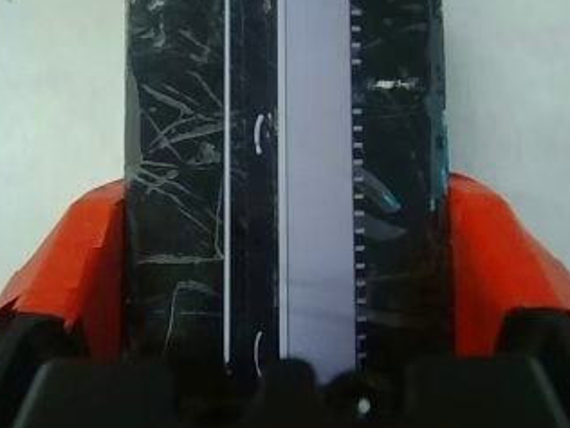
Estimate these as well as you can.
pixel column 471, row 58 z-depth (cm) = 15.5
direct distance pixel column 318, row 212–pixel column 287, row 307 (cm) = 1.9
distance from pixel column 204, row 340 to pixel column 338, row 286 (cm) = 2.7
